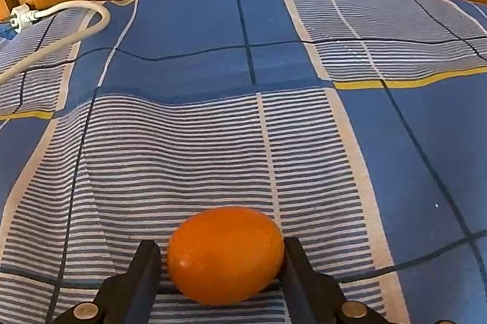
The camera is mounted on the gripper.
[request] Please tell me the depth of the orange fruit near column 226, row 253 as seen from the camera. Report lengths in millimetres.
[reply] 97 mm
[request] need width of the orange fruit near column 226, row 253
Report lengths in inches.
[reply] 1.5 in
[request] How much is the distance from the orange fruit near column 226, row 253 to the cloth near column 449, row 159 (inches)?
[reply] 4.6 in
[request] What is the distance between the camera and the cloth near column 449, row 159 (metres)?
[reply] 0.129 m
